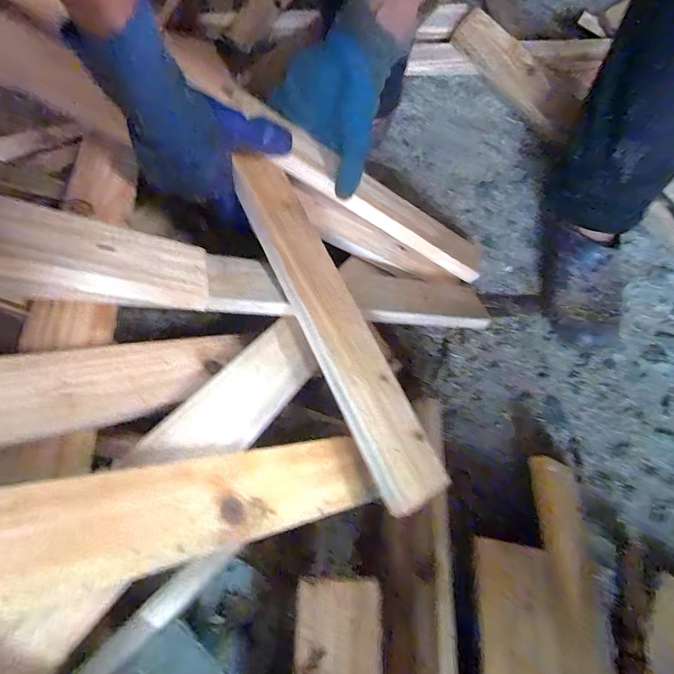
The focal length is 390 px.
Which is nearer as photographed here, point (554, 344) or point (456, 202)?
point (554, 344)

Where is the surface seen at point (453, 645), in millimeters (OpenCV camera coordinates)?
(87, 230, 289)

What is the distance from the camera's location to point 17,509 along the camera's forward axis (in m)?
0.169

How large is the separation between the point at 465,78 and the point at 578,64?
0.153 metres

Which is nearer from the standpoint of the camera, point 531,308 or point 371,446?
point 371,446

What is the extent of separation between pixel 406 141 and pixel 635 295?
370 millimetres

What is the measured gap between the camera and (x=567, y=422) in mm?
434

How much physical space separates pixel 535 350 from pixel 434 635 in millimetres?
322

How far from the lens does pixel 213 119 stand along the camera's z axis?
0.307 meters

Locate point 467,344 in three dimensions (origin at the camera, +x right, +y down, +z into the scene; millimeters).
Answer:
(157, 9, 466)

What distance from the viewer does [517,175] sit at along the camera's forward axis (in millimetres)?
557

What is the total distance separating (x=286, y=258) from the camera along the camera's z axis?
339 millimetres

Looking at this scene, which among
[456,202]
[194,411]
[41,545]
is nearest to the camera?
[41,545]

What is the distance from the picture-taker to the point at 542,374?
1.506ft

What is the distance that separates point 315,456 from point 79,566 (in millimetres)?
150

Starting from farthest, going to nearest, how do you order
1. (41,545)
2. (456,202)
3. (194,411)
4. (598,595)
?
(456,202), (598,595), (194,411), (41,545)

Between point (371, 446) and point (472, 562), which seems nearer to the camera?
point (371, 446)

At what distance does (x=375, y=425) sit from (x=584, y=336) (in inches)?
12.57

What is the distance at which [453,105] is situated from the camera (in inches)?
23.20

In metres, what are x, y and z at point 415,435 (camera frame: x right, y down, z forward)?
(0.061, 0.077, 0.302)

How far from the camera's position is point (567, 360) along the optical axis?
1.503 feet

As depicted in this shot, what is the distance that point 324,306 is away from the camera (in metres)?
0.333

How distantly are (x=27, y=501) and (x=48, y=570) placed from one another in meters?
0.031
